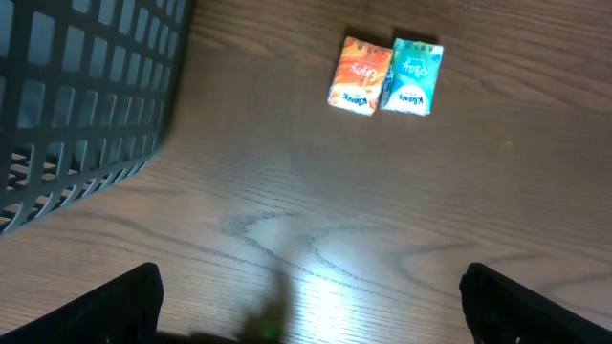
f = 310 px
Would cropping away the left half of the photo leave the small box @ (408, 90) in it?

yes

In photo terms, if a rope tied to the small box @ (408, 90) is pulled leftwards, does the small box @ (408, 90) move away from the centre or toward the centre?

toward the centre

